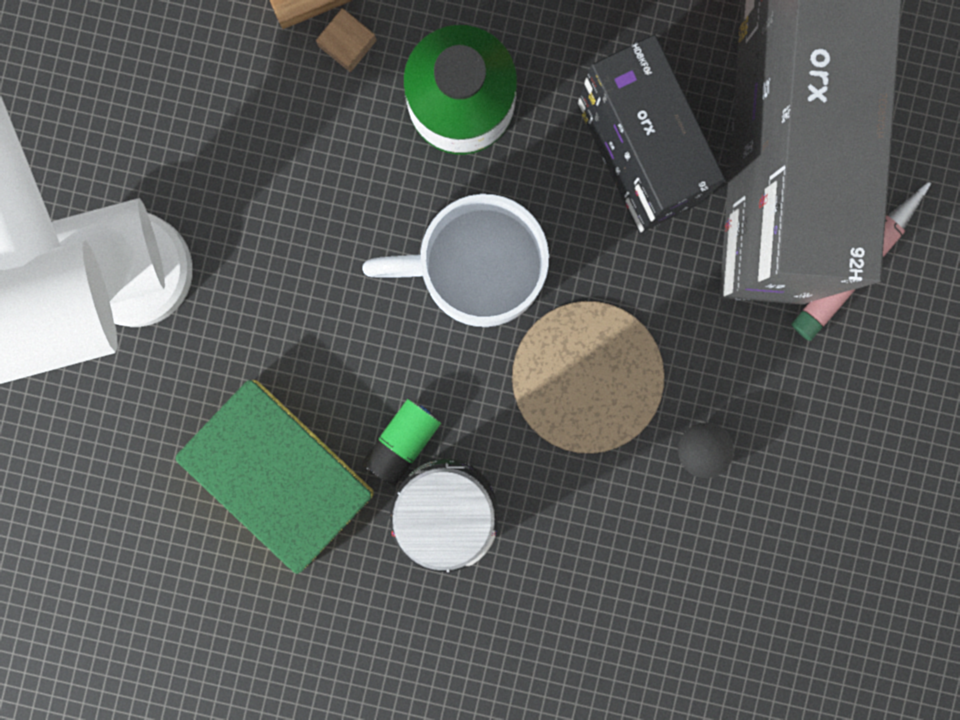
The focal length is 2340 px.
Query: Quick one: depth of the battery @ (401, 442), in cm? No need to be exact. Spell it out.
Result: One hundred forty-seven centimetres
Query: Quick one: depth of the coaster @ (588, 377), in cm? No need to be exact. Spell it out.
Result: One hundred forty-nine centimetres
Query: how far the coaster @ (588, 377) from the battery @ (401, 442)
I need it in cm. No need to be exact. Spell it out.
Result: Thirteen centimetres
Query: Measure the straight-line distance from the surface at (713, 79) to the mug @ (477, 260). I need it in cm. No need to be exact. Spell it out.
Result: Nineteen centimetres
